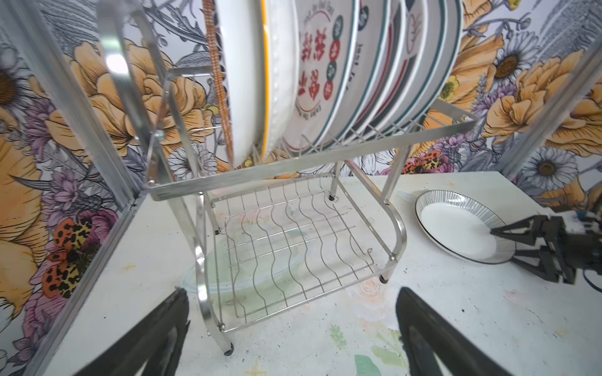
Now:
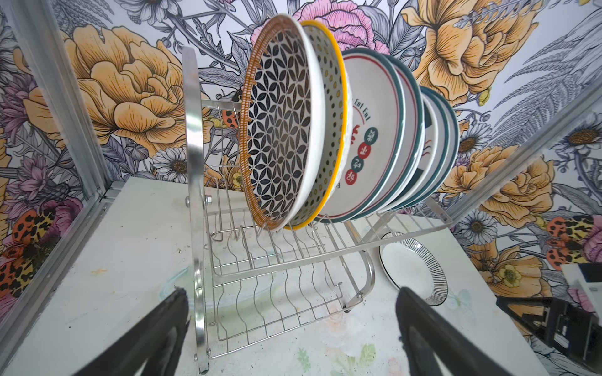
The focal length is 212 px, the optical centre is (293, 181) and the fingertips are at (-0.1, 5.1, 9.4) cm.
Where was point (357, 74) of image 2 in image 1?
out of view
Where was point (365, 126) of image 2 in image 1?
[331, 23]
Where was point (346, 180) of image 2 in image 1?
[325, 96]
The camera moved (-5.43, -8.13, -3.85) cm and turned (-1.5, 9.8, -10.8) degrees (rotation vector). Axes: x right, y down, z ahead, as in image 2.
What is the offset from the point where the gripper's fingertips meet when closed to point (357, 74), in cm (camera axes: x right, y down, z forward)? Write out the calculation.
Same point in image 1: out of view, so can't triangulate
Depth: about 23.8 cm
Right of the camera: about 7.2 cm
Down from the camera: about -11.2 cm
From the fingertips = (right, down, depth) - fingertips = (7.2, -11.2, 23.8) - (-0.1, 5.1, 9.4) = (7.3, -16.3, 14.4) cm
Would the fingertips close on that exact spot? no
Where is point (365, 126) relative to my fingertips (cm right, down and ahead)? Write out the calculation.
Same point in image 1: (331, 23)
Lens distortion: small
Corrected for the turn = (331, 23) rotated by (1.5, -9.8, 10.8) degrees = (324, 25)
Shift in y = 25 - 126 = -101 px
Pixels from centre = 25 - 181 = -156 px
Depth = (focal length * move down - pixels from centre * move ahead) / shift = (212 * (-8.13) - (-156) * (-3.85)) / (-101) = (-1723.56 - 600.6) / (-101) = -2324.16 / (-101) = 23.0 cm
Right of the camera: about 7.8 cm
Down from the camera: about -5.6 cm
From the fingertips = (right, down, depth) - fingertips = (7.8, -5.6, 23.0) - (-0.1, 5.1, 9.4) = (7.9, -10.7, 13.6) cm
Would the fingertips close on that exact spot? no
